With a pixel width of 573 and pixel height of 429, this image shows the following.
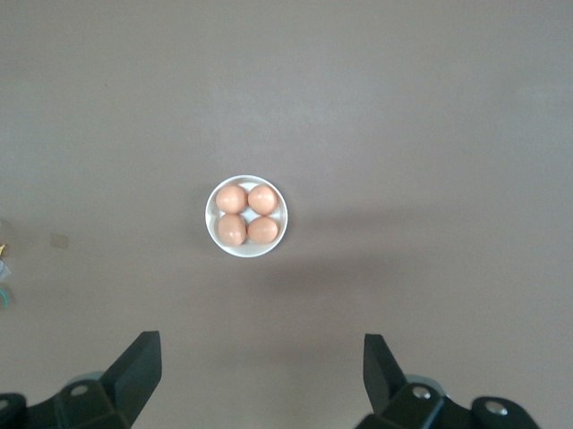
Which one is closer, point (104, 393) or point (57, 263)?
point (104, 393)

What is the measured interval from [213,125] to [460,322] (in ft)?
1.653

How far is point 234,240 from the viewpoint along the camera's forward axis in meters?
0.506

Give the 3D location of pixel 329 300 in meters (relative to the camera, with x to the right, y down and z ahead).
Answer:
(0.065, 0.138, 0.562)

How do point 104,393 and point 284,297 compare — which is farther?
point 284,297

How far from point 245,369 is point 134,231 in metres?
0.295

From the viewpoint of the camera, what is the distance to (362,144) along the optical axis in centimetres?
52.3

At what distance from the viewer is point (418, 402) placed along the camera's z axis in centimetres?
10.0

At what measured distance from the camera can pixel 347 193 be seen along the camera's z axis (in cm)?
53.5

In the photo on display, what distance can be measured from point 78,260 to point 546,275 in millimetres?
757

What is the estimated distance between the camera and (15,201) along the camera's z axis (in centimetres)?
55.4

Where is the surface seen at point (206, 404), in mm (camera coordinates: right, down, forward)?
(-143, 329, 598)

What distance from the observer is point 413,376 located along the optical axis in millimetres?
574

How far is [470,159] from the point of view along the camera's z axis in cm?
52.2

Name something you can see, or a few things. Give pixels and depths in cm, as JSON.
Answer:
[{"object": "dish", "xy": [247, 216], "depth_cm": 52.5}]

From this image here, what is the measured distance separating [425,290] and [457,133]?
24.8 cm

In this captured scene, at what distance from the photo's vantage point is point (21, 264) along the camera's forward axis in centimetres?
57.0

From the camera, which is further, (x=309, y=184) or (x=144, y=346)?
(x=309, y=184)
